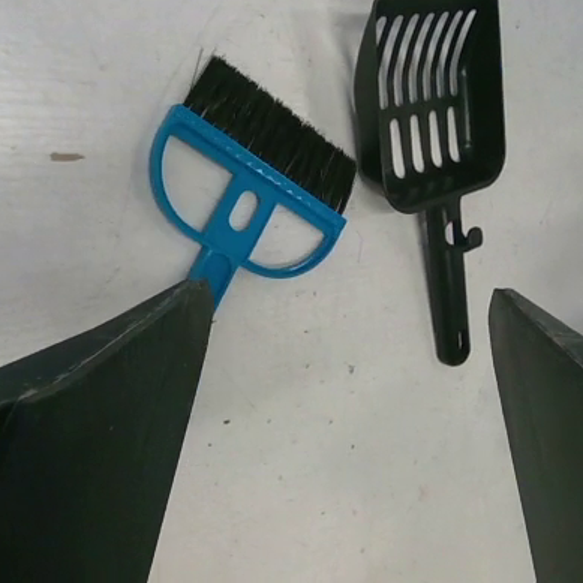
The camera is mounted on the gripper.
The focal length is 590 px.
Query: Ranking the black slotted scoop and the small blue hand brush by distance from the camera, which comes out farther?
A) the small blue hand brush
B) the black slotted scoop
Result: B
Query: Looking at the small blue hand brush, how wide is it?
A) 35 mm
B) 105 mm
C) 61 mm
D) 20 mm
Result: B
